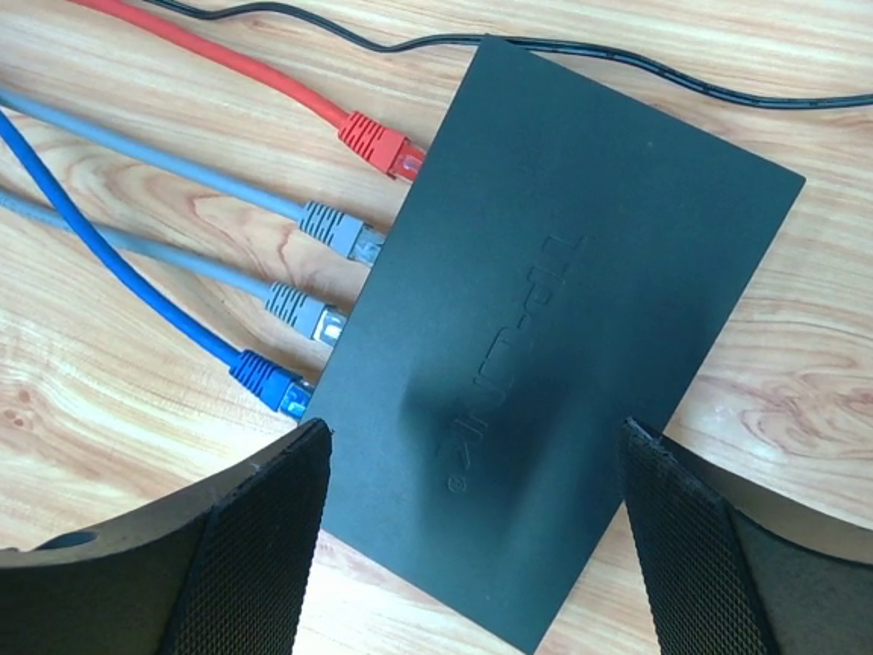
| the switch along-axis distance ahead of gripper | 0.034 m |
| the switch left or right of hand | Right |
